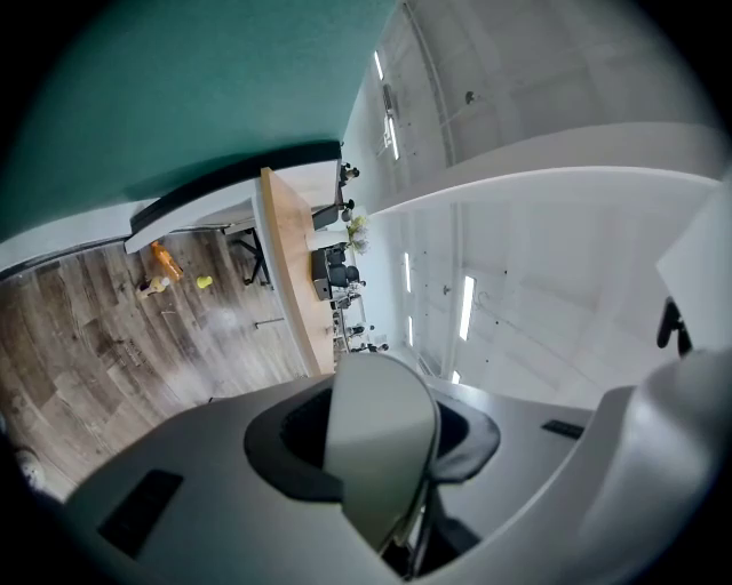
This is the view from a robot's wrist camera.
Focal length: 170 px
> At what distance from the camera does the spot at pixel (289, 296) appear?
About 0.53 meters.
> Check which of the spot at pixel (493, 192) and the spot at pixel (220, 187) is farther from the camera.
The spot at pixel (493, 192), I'd say.
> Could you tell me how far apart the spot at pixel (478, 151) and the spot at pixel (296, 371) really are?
Roughly 4.56 meters.
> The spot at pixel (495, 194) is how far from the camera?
Looks like 1.77 meters.
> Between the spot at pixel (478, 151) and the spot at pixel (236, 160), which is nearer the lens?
The spot at pixel (236, 160) is in front.
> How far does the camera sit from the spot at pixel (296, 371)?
It's roughly 2.23 meters from the lens.
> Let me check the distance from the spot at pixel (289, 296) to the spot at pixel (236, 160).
Roughly 0.45 meters in a straight line.
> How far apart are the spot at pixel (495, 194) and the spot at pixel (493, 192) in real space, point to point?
Straight line: 0.24 meters.
